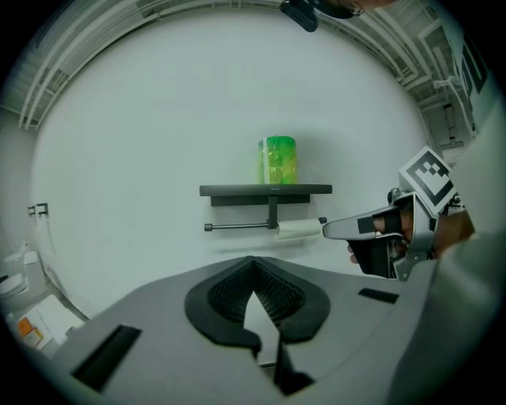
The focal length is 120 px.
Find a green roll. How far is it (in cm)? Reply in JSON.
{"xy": [277, 151], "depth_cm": 22.7}
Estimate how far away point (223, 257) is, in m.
0.313
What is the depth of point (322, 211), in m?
0.342
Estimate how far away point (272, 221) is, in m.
0.242
